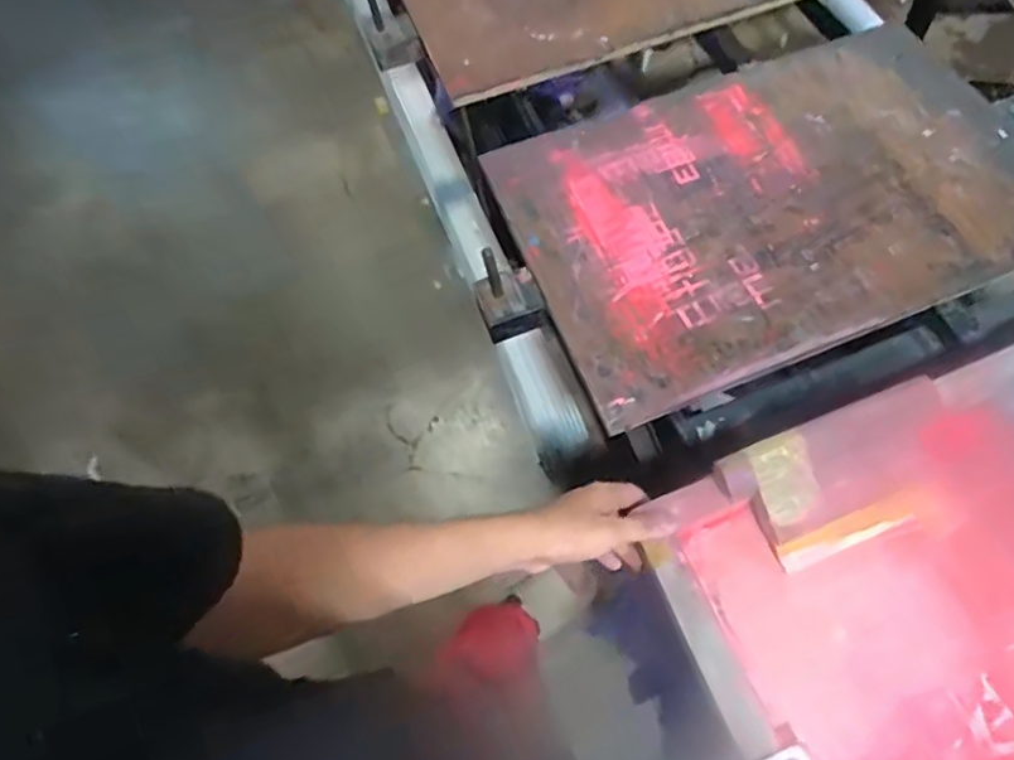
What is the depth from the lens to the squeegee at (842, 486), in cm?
59.6
